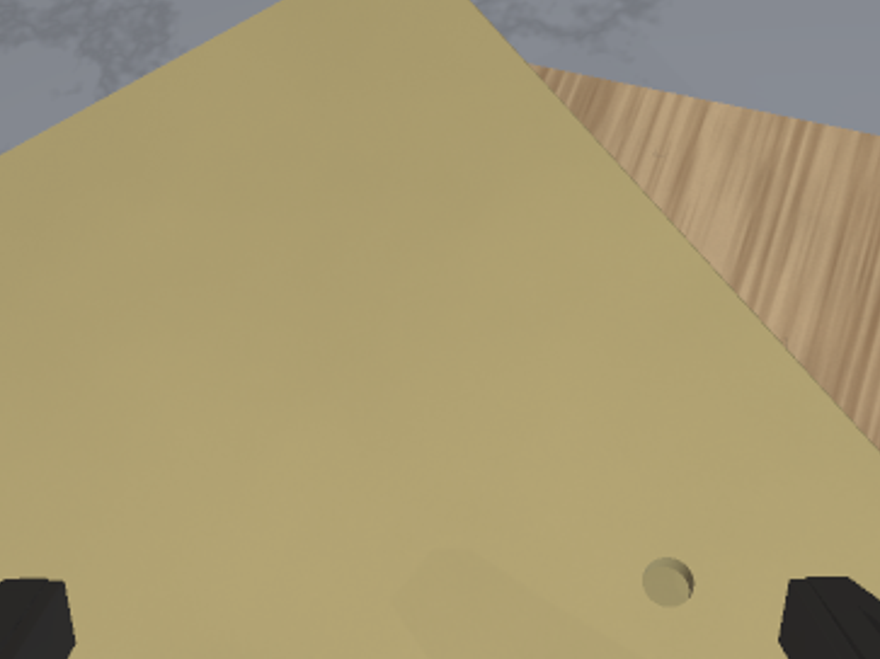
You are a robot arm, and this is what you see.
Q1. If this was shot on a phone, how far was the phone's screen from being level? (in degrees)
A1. Approximately 29°

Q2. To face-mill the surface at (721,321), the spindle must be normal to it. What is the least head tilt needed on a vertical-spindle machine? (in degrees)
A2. Approximately 0°

